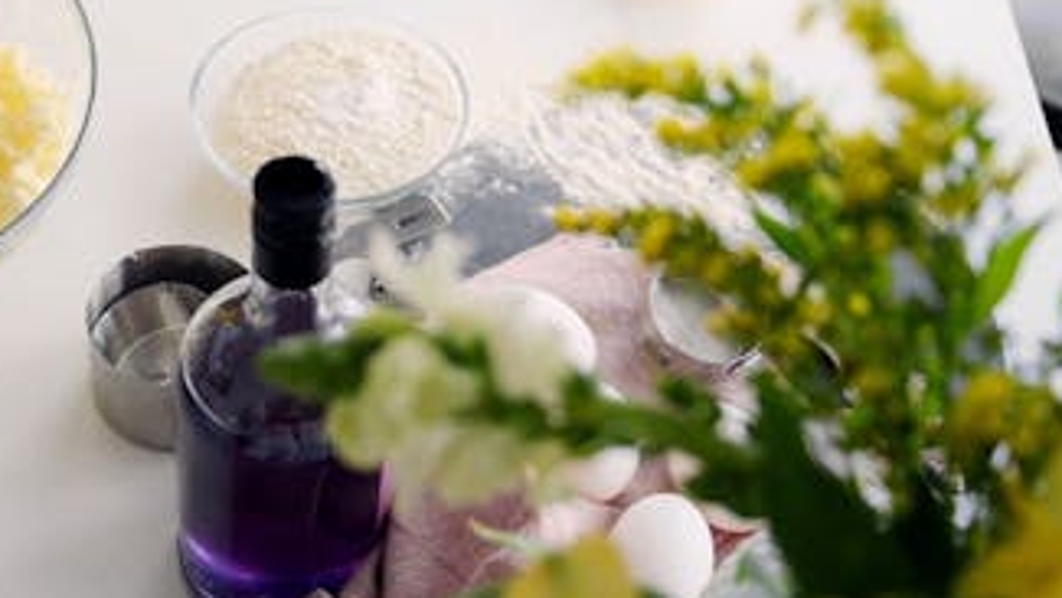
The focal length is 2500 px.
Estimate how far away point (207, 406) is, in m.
1.046
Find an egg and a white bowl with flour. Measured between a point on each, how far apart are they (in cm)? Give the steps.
Egg: at (547, 318), depth ≈ 113.8 cm
White bowl with flour: at (331, 102), depth ≈ 128.6 cm
Offset across the image ≈ 14.1 cm
Depth offset = 128.6 - 113.8 = 14.8 cm
Total distance = √(offset across the image² + depth offset²) = √(14.1² + 14.8²) = 20.4 cm
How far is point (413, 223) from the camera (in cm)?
124.0
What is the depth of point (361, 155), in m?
1.261
